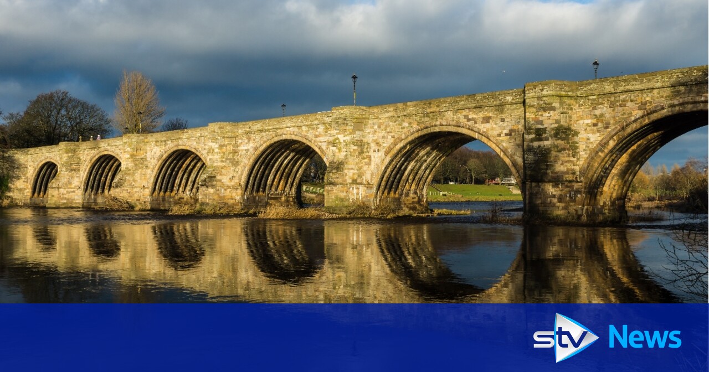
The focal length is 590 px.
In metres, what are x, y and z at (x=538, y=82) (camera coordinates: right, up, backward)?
(7.91, 4.45, -25.50)

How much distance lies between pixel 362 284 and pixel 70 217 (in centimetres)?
2988

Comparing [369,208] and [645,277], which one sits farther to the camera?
[369,208]

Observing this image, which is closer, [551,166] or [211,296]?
[211,296]

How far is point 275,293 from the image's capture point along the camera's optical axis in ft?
32.8

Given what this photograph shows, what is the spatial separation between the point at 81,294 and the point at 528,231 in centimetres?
1640

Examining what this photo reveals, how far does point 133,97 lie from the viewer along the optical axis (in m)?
63.8

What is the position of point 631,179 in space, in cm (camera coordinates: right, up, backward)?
(1218, 30, -2600)

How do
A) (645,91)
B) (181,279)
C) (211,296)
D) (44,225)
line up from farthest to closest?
(44,225), (645,91), (181,279), (211,296)

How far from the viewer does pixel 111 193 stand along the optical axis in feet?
156

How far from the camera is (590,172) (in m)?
24.3

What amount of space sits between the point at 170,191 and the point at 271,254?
114 feet

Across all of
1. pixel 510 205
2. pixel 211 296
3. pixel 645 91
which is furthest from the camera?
pixel 510 205

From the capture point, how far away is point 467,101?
92.4 ft

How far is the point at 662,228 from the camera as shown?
23.2 meters

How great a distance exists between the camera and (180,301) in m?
9.25

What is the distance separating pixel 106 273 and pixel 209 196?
2780 centimetres

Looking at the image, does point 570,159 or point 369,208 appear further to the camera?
point 369,208

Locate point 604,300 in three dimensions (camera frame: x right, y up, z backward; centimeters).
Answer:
(385, -177, -910)

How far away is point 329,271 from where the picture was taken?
12.5m

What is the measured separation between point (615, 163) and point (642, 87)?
3.31 m

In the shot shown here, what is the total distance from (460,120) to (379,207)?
22.2ft

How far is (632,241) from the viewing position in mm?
17922
